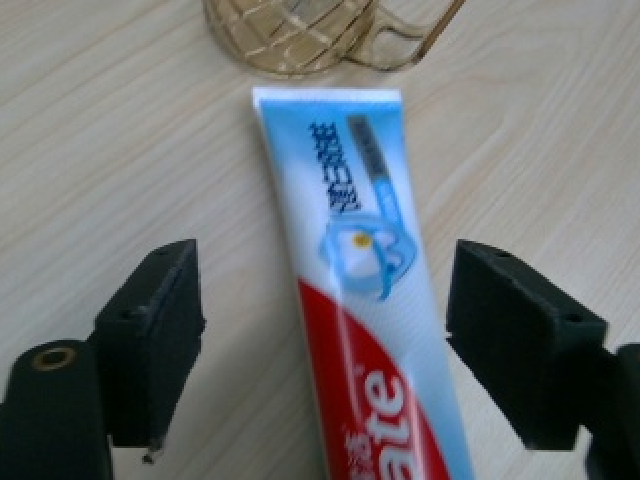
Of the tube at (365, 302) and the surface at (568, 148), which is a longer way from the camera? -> The surface at (568, 148)
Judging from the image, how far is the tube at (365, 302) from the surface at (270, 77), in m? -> About 0.11 meters
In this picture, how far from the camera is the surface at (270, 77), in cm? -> About 18 centimeters
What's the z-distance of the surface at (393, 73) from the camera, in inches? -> About 8 inches
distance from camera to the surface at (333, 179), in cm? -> About 15 centimeters
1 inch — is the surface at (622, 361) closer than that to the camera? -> No
